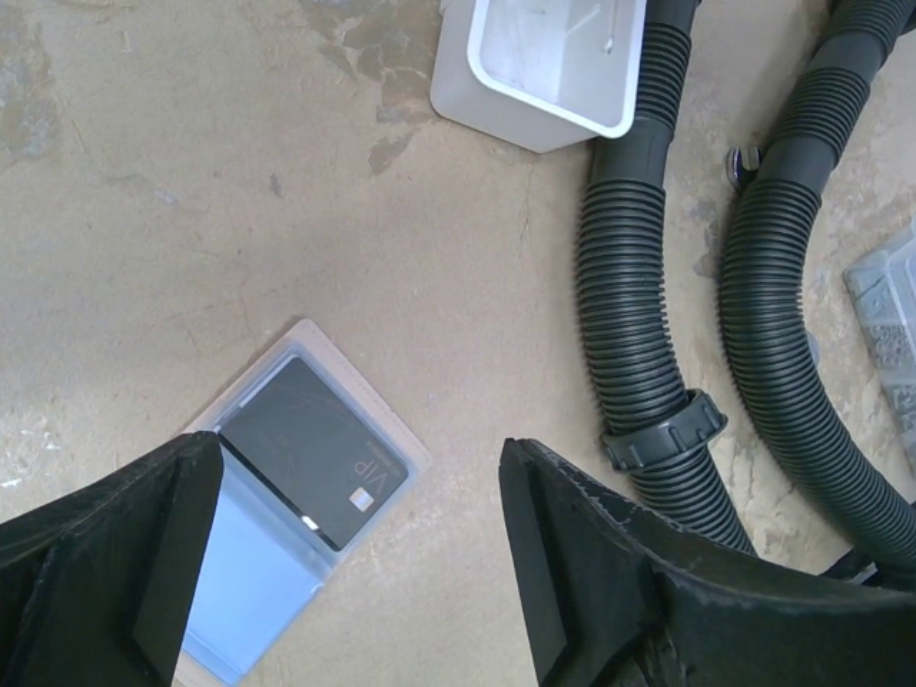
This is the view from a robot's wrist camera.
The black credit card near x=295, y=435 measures 5.5cm across.
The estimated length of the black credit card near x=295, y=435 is 8.6cm.
